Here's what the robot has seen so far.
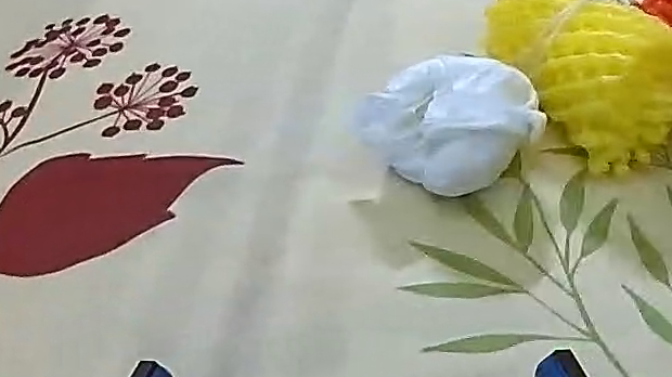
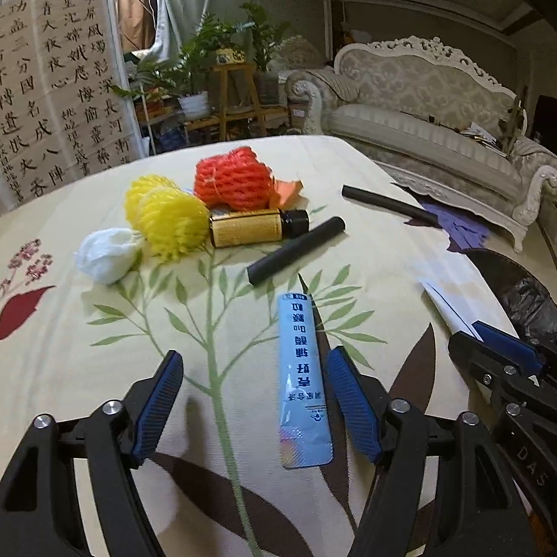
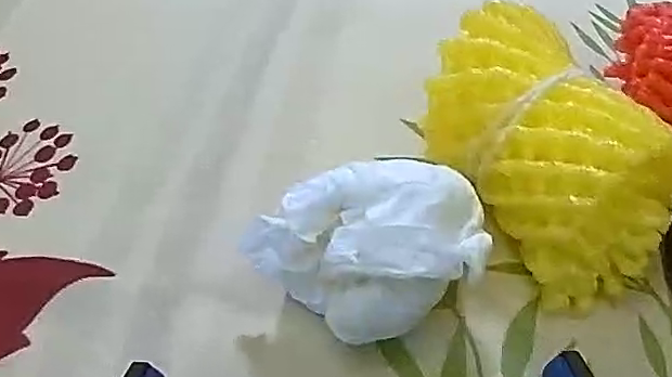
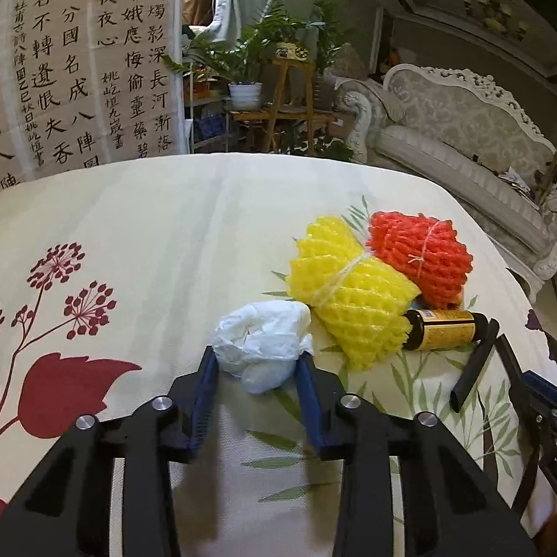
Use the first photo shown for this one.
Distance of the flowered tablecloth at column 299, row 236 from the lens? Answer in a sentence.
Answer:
It's roughly 18.8 centimetres from the lens.
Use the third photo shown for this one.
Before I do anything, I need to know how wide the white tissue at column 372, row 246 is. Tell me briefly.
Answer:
4.4 centimetres
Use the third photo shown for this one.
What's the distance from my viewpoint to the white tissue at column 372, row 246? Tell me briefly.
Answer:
13.2 centimetres from the camera.
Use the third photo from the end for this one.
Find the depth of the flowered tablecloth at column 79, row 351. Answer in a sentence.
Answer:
The camera is 14.1 centimetres from the flowered tablecloth at column 79, row 351.
